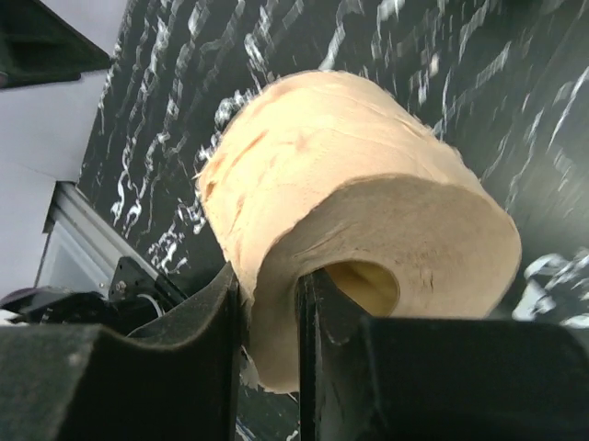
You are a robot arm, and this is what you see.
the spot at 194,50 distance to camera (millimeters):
418
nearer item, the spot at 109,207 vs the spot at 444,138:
spot at 444,138
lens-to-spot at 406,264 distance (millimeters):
139
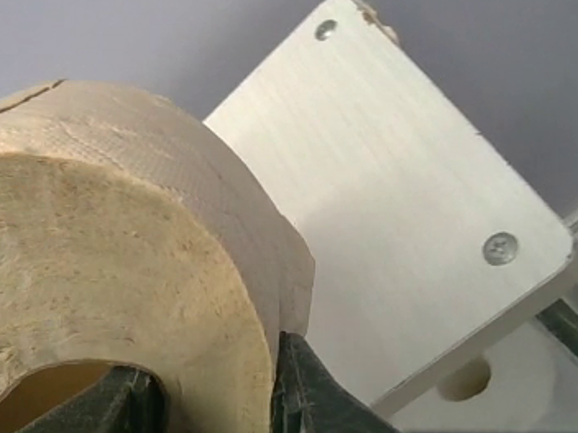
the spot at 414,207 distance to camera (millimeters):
248
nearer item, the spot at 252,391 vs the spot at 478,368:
spot at 252,391
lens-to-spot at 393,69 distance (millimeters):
287
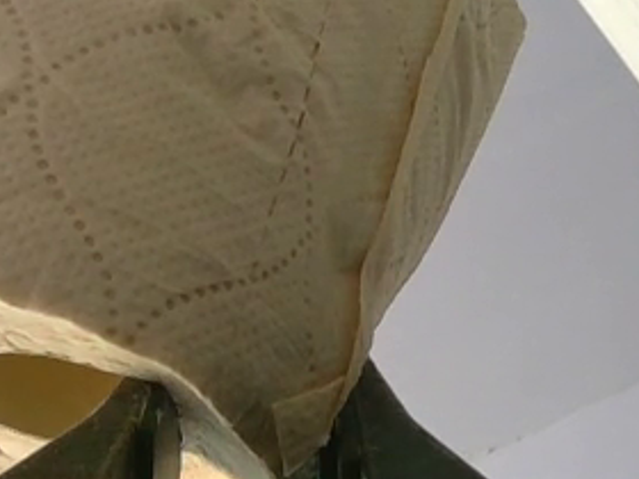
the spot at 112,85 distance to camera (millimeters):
96
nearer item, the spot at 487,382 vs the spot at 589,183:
spot at 589,183
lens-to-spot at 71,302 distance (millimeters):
88
